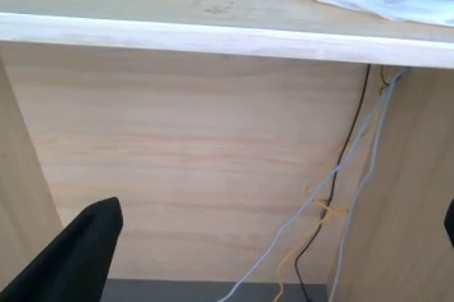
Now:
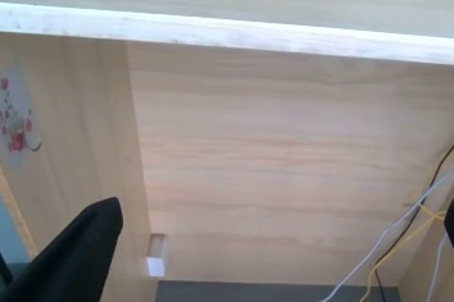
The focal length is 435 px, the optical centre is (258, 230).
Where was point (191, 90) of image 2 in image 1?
[70, 84]
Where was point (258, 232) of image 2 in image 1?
[171, 228]
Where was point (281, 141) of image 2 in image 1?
[172, 136]
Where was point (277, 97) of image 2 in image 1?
[159, 92]
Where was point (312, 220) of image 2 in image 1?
[222, 217]
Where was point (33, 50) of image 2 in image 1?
out of view
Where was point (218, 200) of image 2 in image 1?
[123, 196]
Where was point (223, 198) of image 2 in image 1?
[128, 194]
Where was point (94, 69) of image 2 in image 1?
out of view
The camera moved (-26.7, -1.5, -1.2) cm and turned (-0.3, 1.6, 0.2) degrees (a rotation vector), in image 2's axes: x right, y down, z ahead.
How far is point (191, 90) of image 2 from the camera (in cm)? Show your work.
Same point in image 1: (70, 84)
Lens distortion: small
Without the rotation = (70, 84) rotated by (0.3, -1.6, -0.2) degrees = (55, 80)
Parallax in x = 55 − 191 = -136 px
Pixels from centre = 55 − 258 = -203 px
Depth = (focal length × move right − pixels from centre × move ahead) ÷ parallax = (435 × (-26.7) − (-203) × (-1.2)) ÷ (-136) = (-11614.5 − 243.6) ÷ (-136) = -11858.1 ÷ (-136) = 87.2 cm
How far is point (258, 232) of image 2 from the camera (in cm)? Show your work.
Same point in image 1: (171, 228)
Lens distortion: small
Without the rotation = (171, 228) rotated by (0.3, -1.6, -0.2) degrees = (158, 226)
Parallax in x = 158 − 258 = -100 px
Pixels from centre = 158 − 258 = -100 px
Depth = (focal length × move right − pixels from centre × move ahead) ÷ parallax = (435 × (-26.7) − (-100) × (-1.2)) ÷ (-100) = (-11614.5 − 120) ÷ (-100) = -11734.5 ÷ (-100) = 117.3 cm
